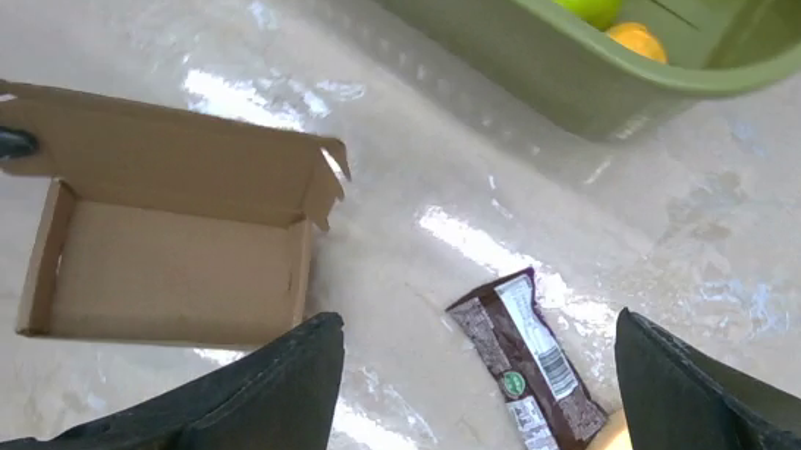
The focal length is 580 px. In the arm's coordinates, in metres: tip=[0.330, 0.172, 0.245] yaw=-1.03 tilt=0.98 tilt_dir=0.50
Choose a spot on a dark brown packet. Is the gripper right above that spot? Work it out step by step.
Dark brown packet: pixel (500, 317)
Going straight down, the gripper lands at: (458, 314)
Offset right in the picture ≈ 0.026 m
Offset up in the picture ≈ -0.001 m
Picture right, in the arm's axes = (cos(yaw), sin(yaw)) = (cos(-1.03), sin(-1.03)) = (0.515, -0.857)
Picture up, in the arm's axes = (-sin(yaw), cos(yaw)) = (0.857, 0.515)
Move = offset right · picture right + offset up · picture up = 0.026 · (0.515, -0.857) + (-0.001) · (0.857, 0.515) = (0.013, -0.023) m
New position = tip + move = (0.330, 0.172) + (0.013, -0.023) = (0.343, 0.149) m
Length of the move = √(0.013² + (-0.023)²) = 0.026 m
Lined up (within 0.02 m)? 0.026 ≥ 0.02, so no
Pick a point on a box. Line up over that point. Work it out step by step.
Box: pixel (173, 236)
Going straight down, the gripper lands at: (458, 314)
Offset right in the picture ≈ -0.168 m
Offset up in the picture ≈ 0.046 m
Picture right, in the arm's axes = (cos(yaw), sin(yaw)) = (cos(-1.03), sin(-1.03)) = (0.515, -0.857)
Picture up, in the arm's axes = (-sin(yaw), cos(yaw)) = (0.857, 0.515)
Move = offset right · picture right + offset up · picture up = -0.168 · (0.515, -0.857) + 0.046 · (0.857, 0.515) = (-0.047, 0.168) m
New position = tip + move = (0.330, 0.172) + (-0.047, 0.168) = (0.283, 0.340) m
Length of the move = √((-0.047)² + 0.168²) = 0.174 m
Lined up before moving (within 0.02 m)? 0.174 ≥ 0.02, so no
